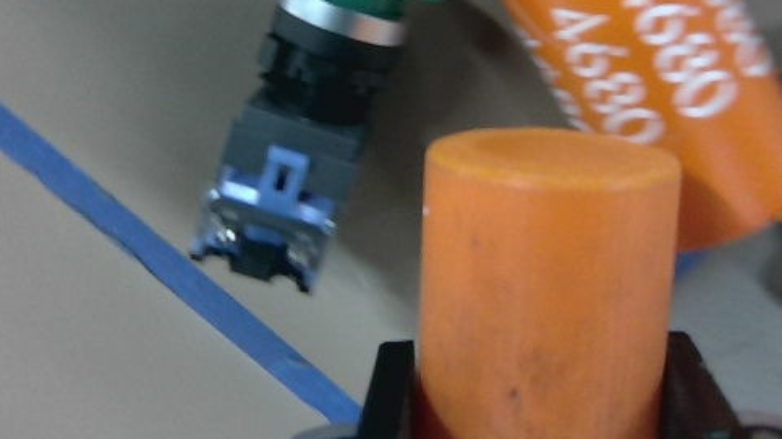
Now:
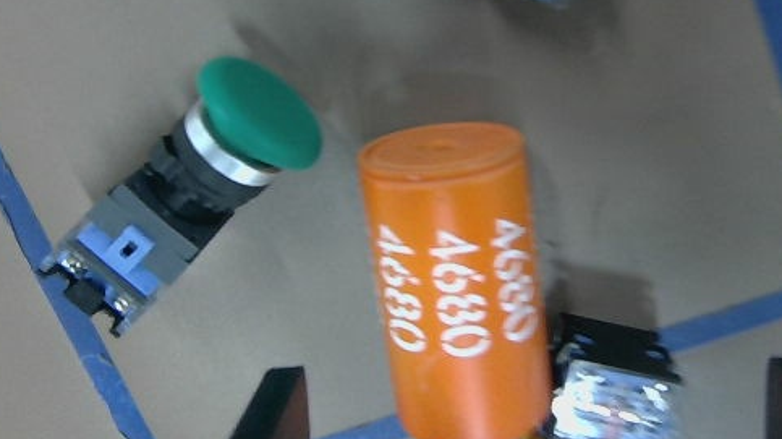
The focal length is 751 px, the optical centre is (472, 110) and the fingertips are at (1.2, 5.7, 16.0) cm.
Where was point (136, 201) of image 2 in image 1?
[269, 117]
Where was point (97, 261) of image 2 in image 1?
[253, 210]
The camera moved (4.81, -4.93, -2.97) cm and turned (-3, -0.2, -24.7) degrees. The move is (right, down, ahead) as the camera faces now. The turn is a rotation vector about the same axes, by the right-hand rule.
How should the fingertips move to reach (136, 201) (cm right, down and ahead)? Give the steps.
Same point in image 1: (269, 117)
Lens distortion: small
Corrected for the turn = (269, 117) rotated by (3, 0.2, 24.7) degrees = (295, -6)
Shift in y = -6 - 201 = -207 px
Pixels from centre = -6 - 110 = -116 px
Depth = (focal length * move down - pixels from centre * move ahead) / shift = (751 * (-4.93) - (-116) * (-2.97)) / (-207) = (-3702.43 - 344.52) / (-207) = -4046.95 / (-207) = 19.6 cm
Right of the camera = (x - centre x) * depth / focal length = (136 - 472) * 19.6 / 751 = -8.8 cm
Down from the camera = (y - centre y) * depth / focal length = (201 - 110) * 19.6 / 751 = 2.4 cm
From the fingertips = (right, down, depth) - fingertips = (-8.8, 2.4, 19.6) - (1.2, 5.7, 16.0) = (-10.0, -3.3, 3.6) cm
Between the fingers? no
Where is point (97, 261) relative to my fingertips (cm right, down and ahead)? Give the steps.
Same point in image 1: (253, 210)
Lens distortion: small
Corrected for the turn = (253, 210) rotated by (3, 0.2, 24.7) degrees = (243, 72)
Shift in y = 72 - 261 = -189 px
Pixels from centre = 72 - 110 = -38 px
Depth = (focal length * move down - pixels from centre * move ahead) / shift = (751 * (-4.93) - (-38) * (-2.97)) / (-189) = (-3702.43 - 112.86) / (-189) = -3815.29 / (-189) = 20.2 cm
Right of the camera = (x - centre x) * depth / focal length = (97 - 472) * 20.2 / 751 = -10.1 cm
Down from the camera = (y - centre y) * depth / focal length = (261 - 110) * 20.2 / 751 = 4.1 cm
From the fingertips = (right, down, depth) - fingertips = (-10.1, 4.1, 20.2) - (1.2, 5.7, 16.0) = (-11.3, -1.6, 4.2) cm
Between the fingers? no
